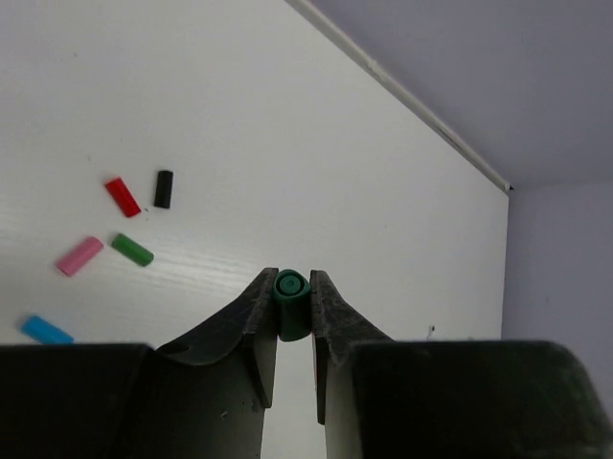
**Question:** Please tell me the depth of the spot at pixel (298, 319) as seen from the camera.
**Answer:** Approximately 0.126 m

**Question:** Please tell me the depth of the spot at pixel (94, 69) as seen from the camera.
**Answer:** Approximately 0.274 m

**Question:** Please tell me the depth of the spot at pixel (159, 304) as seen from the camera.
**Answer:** Approximately 0.301 m

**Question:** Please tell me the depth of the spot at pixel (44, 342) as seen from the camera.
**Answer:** Approximately 0.242 m

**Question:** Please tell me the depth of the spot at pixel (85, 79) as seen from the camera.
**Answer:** Approximately 0.269 m

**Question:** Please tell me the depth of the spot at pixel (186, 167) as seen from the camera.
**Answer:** Approximately 0.321 m

